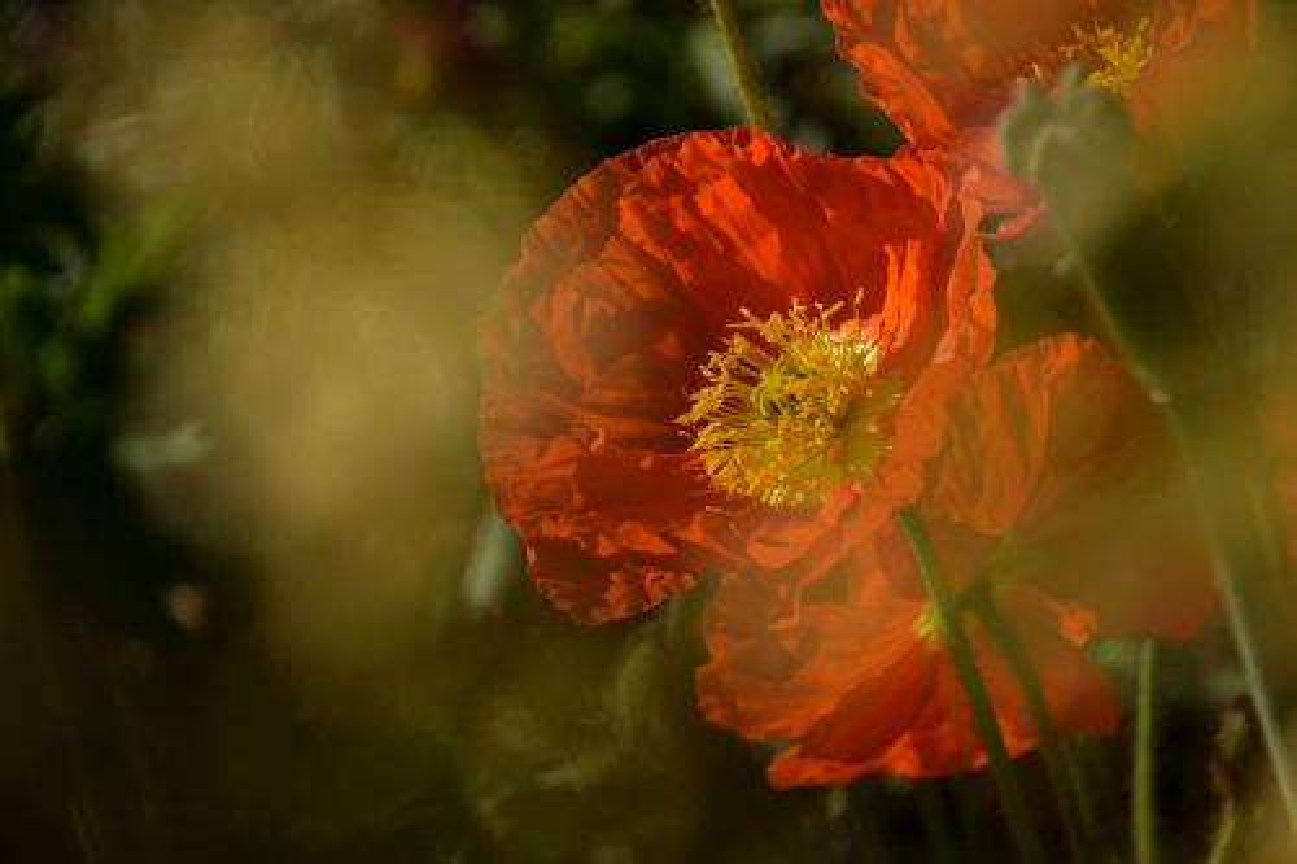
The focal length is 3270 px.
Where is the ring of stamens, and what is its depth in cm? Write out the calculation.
Location: (792, 406)
Edge pixels: (704, 468), (875, 343)
Size in pixels = sqrt((875 - 704)^2 + (468 - 343)^2) = 212 px
Real size: about 2.7 cm
Depth = focal length * real size / size in pixels = 3270 * 2.7 / 212 = 41.6 cm
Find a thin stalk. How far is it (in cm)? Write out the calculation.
Location: (1145, 758)
Edge pixels: (1142, 862), (1147, 639)
Size in pixels = sqrt((1147 - 1142)^2 + (862 - 639)^2) = 223 px
Real size: about 2.9 cm
Depth = focal length * real size / size in pixels = 3270 * 2.9 / 223 = 42.5 cm
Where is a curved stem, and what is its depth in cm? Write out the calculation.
Location: (1049, 738)
Edge pixels: (987, 595), (1090, 860)
Size in pixels = sqrt((1090 - 987)^2 + (860 - 595)^2) = 284 px
Real size: about 3.6 cm
Depth = focal length * real size / size in pixels = 3270 * 3.6 / 284 = 41.5 cm
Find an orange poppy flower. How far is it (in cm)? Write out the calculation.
Location: (725, 359)
Edge pixels: (501, 509), (968, 198)
Size in pixels = sqrt((968 - 501)^2 + (509 - 198)^2) = 561 px
Real size: about 7.0 cm
Depth = focal length * real size / size in pixels = 3270 * 7.0 / 561 = 40.8 cm
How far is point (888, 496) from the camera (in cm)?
36.7
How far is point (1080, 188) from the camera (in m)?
0.297
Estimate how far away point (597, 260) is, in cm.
41.1
